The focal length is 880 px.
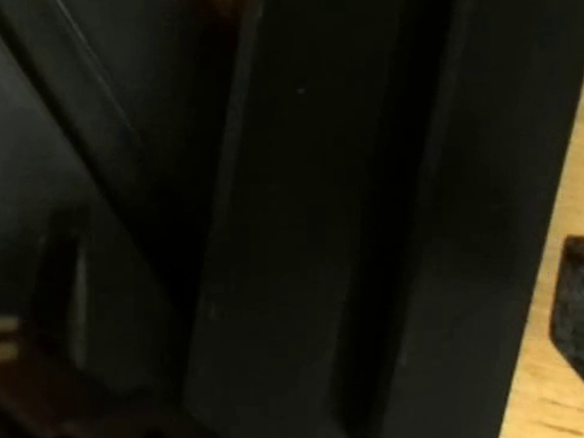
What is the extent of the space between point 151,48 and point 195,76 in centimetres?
1.1

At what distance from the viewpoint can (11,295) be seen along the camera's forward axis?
19.1 centimetres

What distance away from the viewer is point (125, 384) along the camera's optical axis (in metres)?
0.197

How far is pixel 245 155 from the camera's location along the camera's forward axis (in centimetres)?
15.6

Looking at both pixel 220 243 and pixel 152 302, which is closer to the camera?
pixel 220 243

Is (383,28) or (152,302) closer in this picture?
(383,28)

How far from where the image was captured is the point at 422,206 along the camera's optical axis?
162mm

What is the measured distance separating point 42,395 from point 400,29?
0.293 feet

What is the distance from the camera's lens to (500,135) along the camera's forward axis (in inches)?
6.38

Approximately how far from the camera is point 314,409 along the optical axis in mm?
176

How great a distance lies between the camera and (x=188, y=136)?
0.603 ft

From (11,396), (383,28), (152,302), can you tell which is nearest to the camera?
(11,396)

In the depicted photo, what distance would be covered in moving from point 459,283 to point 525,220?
1.6 centimetres

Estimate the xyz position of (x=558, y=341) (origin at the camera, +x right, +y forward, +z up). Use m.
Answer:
(0.047, 0.170, -0.021)

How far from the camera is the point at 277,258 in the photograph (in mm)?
164

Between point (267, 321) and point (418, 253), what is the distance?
0.099 feet

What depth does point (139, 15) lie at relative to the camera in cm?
17.5

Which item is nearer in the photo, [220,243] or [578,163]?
[220,243]

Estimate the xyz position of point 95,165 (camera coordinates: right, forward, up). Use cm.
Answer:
(-4.1, 18.3, 1.1)

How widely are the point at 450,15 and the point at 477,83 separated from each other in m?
0.013

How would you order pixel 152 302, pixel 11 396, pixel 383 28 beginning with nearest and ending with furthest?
pixel 11 396 → pixel 383 28 → pixel 152 302

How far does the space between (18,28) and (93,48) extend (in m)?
0.016

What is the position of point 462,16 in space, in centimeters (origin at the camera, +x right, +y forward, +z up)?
(2.9, 15.4, 3.5)
